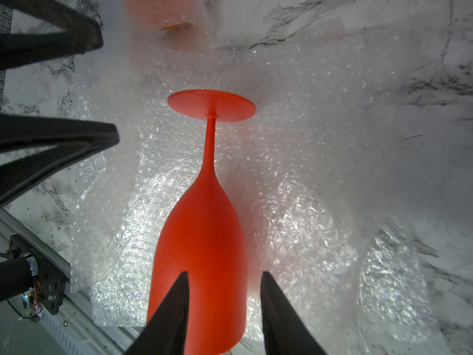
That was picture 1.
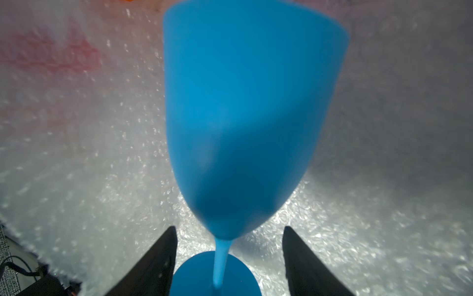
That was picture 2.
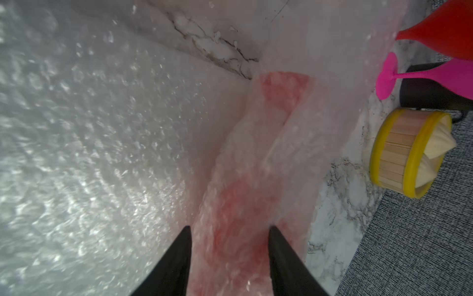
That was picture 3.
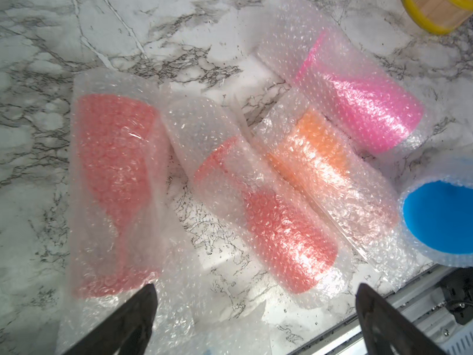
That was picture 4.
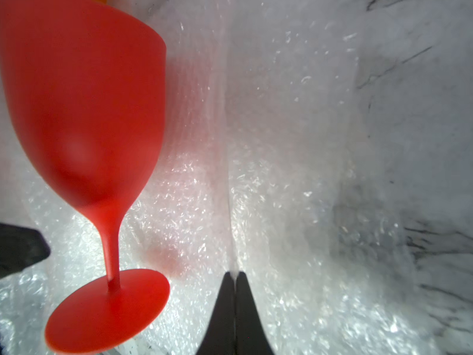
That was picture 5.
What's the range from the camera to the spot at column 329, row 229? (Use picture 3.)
about 12.3in
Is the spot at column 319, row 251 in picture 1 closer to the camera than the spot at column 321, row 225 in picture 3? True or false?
true
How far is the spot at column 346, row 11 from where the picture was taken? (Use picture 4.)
about 13.8in
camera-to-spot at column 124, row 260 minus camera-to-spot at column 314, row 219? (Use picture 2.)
about 4.4in
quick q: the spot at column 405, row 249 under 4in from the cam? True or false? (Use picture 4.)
false
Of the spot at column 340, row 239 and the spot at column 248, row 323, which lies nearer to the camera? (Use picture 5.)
the spot at column 248, row 323
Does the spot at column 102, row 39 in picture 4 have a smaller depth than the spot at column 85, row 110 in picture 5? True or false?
false
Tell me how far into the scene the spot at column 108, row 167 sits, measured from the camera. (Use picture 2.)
about 8.8in
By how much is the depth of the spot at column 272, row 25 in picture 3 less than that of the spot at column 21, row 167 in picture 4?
3.1in
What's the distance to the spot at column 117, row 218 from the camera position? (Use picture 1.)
about 11.5in
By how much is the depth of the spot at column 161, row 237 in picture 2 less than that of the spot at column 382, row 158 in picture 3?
9.4in
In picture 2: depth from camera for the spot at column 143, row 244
about 8.7in
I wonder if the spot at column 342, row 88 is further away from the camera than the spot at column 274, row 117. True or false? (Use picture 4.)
true
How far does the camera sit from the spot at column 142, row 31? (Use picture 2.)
about 6.5in
